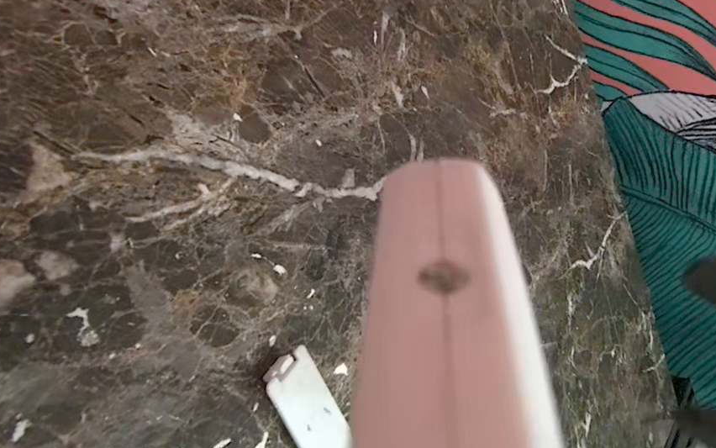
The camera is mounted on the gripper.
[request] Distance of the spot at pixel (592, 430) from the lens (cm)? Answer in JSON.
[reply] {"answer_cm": 45.4}
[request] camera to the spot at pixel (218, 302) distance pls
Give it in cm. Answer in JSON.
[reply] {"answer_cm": 23.7}
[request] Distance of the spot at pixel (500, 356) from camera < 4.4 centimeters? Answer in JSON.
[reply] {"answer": false}
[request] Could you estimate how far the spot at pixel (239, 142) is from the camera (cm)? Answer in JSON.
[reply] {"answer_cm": 25.8}
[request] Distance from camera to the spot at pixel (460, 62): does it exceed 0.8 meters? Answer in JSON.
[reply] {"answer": false}
